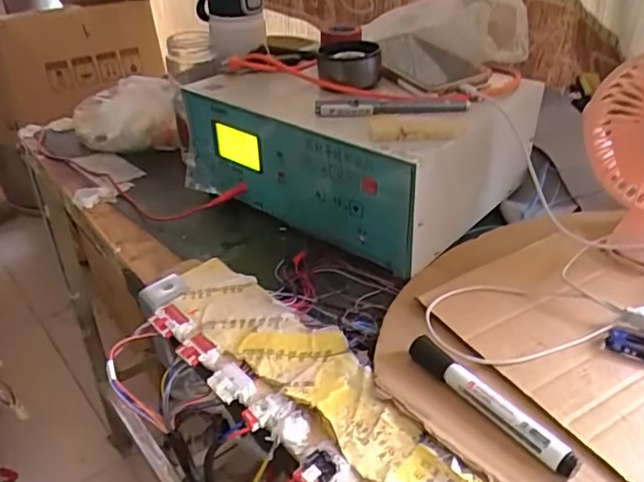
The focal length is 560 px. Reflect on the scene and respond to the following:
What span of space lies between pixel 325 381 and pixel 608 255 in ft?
0.983

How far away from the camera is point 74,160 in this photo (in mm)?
760

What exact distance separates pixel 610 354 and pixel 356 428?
0.670ft

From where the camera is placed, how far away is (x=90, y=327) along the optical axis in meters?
1.069

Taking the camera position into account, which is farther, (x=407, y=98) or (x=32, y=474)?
(x=32, y=474)

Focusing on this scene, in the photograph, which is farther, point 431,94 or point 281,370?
point 431,94

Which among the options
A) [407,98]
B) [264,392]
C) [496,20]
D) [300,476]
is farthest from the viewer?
[496,20]

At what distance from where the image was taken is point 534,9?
0.827 metres

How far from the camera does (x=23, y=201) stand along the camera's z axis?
1.967 m

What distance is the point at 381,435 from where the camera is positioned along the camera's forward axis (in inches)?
14.42

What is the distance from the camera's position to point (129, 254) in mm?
587

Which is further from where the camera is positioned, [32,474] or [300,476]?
[32,474]

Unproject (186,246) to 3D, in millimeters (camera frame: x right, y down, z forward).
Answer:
(-147, 6, 601)

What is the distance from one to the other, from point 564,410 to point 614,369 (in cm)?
6.2

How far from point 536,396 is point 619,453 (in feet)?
0.193

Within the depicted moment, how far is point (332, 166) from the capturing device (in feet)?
1.758

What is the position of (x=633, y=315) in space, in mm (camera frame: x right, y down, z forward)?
(246, 59, 439)

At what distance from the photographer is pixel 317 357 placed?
42.8cm

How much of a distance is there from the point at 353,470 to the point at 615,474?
0.159 m

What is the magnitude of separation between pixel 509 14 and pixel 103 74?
0.962 metres

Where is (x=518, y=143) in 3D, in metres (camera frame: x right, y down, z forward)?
(0.213, -0.106, 0.603)

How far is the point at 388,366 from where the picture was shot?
0.419 metres

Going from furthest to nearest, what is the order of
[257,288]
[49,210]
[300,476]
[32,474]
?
[32,474] → [49,210] → [257,288] → [300,476]
